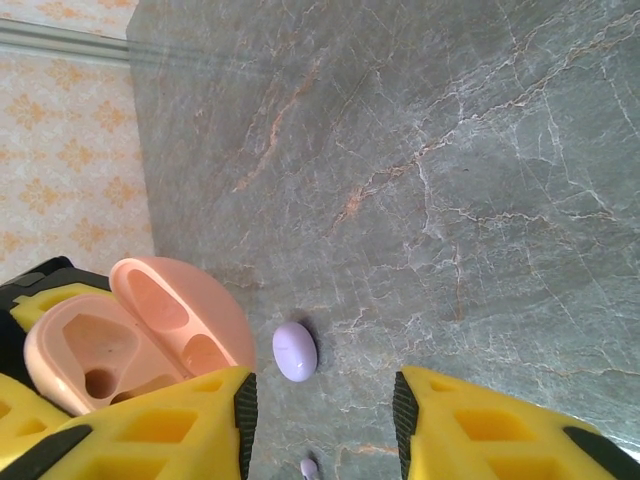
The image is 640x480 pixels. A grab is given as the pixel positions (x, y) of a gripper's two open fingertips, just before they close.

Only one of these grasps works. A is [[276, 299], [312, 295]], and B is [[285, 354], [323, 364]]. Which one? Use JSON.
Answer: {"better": "B", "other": "misses"}

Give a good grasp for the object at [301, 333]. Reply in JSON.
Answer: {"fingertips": [[288, 309], [315, 390]]}

